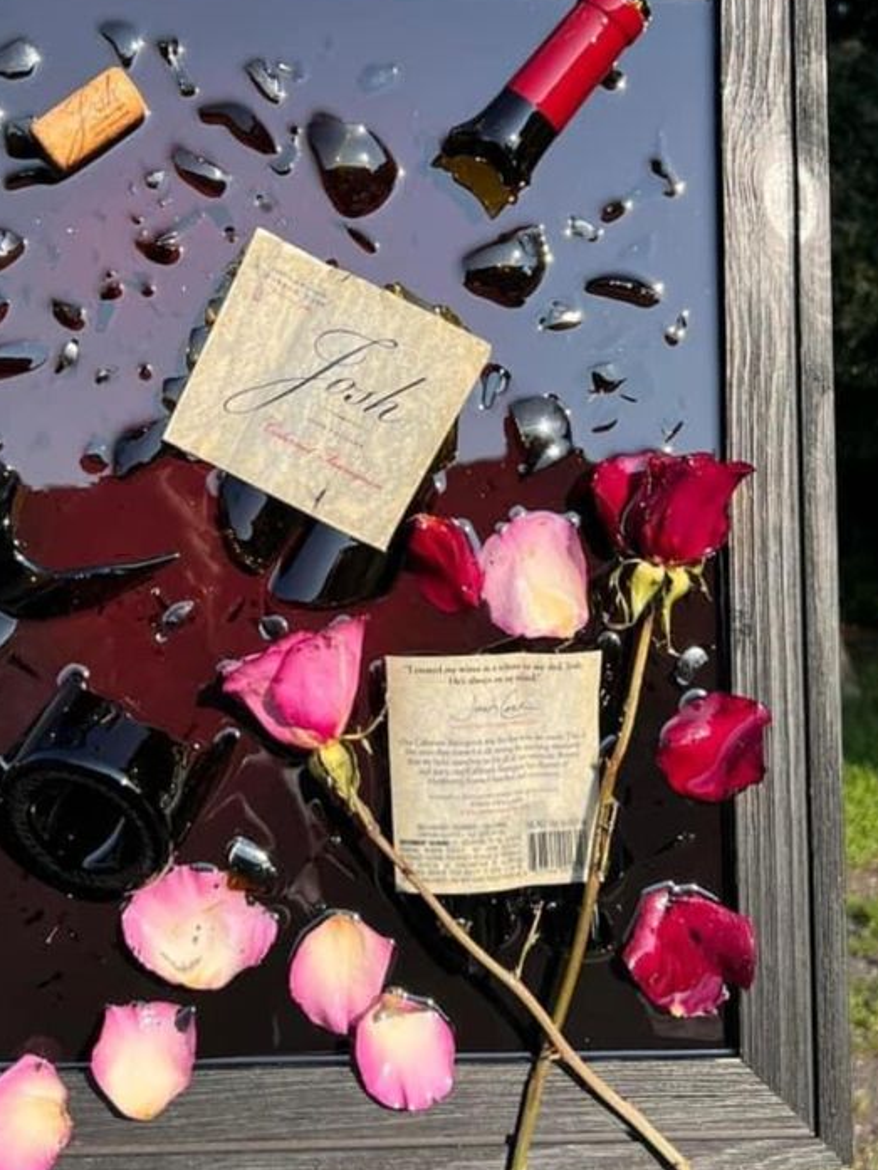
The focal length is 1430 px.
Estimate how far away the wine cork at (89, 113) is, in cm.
73.9
